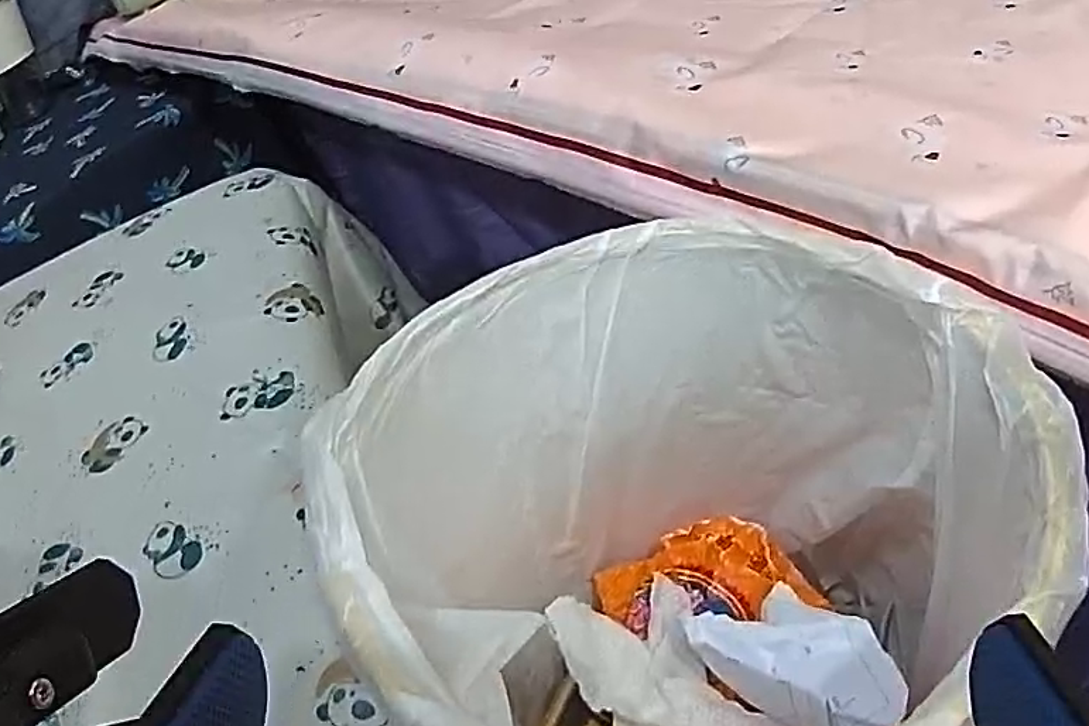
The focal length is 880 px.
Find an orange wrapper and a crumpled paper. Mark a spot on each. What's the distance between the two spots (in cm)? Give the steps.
Orange wrapper: pixel (701, 558), depth ≈ 42.2 cm
Crumpled paper: pixel (800, 671), depth ≈ 31.8 cm
Difference in the image plane ≈ 3.9 cm
Depth difference = 42.2 - 31.8 = 10.4 cm
Straight-line distance = sqrt(difference in the image plane^2 + depth difference^2) = sqrt(3.9^2 + 10.4^2) = 11.1 cm
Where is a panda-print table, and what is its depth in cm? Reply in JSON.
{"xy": [51, 431], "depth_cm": 36.9}
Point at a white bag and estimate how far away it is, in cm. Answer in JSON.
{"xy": [701, 262], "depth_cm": 36.9}
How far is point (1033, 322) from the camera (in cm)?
28.6
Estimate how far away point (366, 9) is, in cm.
58.1
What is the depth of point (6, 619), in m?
0.114
